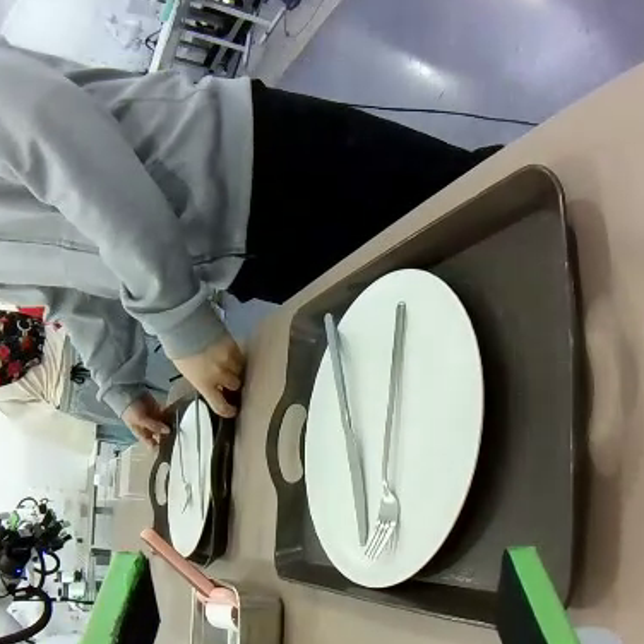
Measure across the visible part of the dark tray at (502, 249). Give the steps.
Actual size: about 29.7 cm
Opposite edges: (415, 609), (439, 219)
Size in the image = sqrt((439 - 415)^2 + (609 - 219)^2) = 391 px
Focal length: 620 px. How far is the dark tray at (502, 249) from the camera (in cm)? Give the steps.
Depth = focal length * actual size / size in the image = 620 * 29.7 / 391 = 47.1 cm
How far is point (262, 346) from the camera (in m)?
0.840
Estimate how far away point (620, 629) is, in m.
0.300
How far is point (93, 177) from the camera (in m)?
0.601
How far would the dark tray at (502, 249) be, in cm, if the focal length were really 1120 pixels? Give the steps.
Depth = focal length * actual size / size in the image = 1120 * 29.7 / 391 = 85.1 cm
